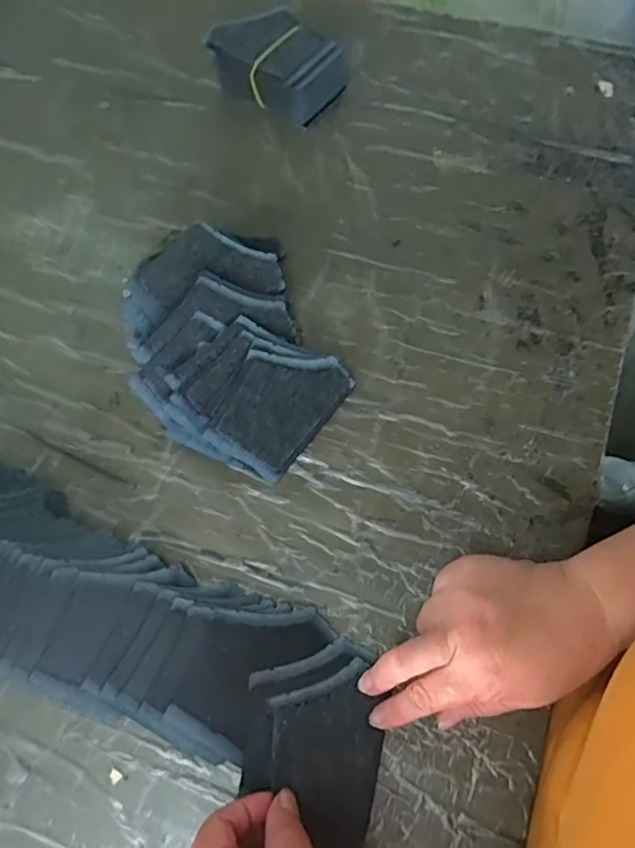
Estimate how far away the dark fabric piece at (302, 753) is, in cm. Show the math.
Endpoints: (338, 637), (338, 841)
Real span ≈ 12.7 cm
Span in pixels = 841 - 637 = 204 px
Focal length ≈ 560 px
Distance = focal length · real span / span in pixels = 560 · 12.7 / 204 = 34.9 cm
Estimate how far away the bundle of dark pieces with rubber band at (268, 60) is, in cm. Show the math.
Endpoints: (217, 25), (332, 102)
Real span ≈ 12.7 cm
Span in pixels = √((332 - 217)² + (102 - 25)²) = 138 px
Distance = focal length · real span / span in pixels = 560 · 12.7 / 138 = 51.5 cm
